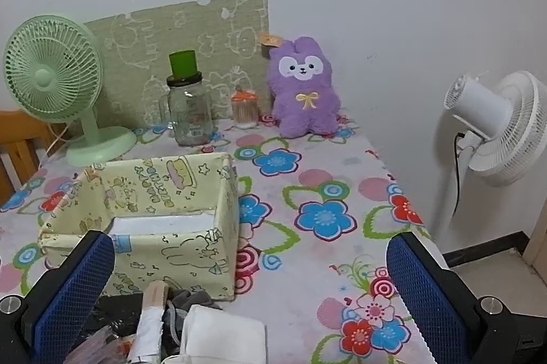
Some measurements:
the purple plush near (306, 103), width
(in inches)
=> 4.8 inches
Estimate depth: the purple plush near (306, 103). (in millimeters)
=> 626 millimeters
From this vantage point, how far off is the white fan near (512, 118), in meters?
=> 0.558 meters
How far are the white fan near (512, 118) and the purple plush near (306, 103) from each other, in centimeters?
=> 47.7 centimeters
